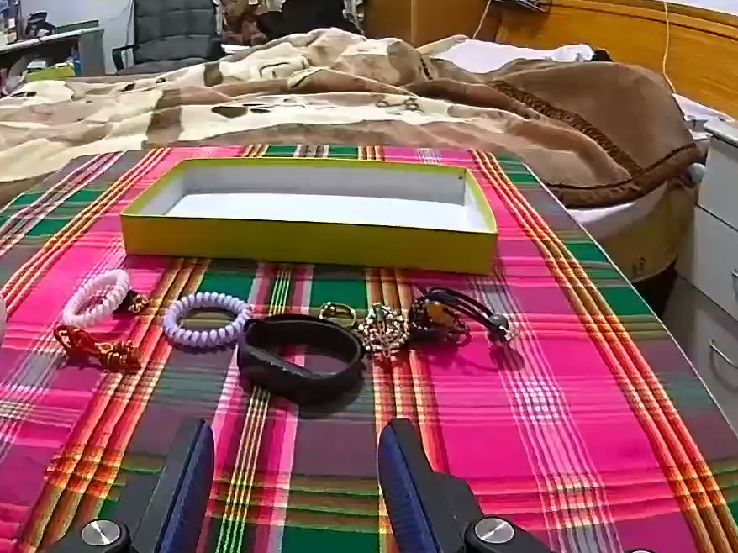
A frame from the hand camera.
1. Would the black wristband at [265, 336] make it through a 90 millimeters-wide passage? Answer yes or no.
Yes
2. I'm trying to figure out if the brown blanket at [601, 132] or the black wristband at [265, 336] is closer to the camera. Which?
The black wristband
